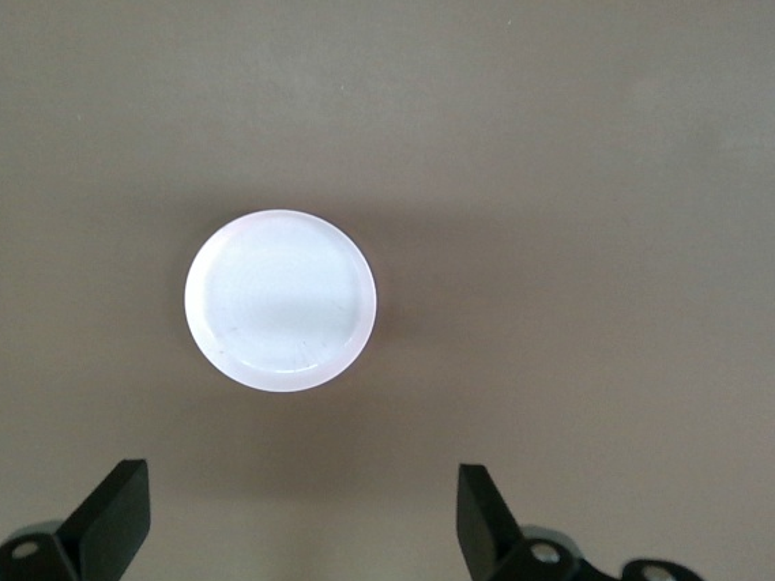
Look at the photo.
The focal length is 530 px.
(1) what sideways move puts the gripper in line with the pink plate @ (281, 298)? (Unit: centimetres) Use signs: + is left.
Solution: 4.6
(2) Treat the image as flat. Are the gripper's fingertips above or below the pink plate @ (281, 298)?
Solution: below
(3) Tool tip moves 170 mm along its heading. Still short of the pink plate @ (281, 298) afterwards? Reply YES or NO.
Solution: YES
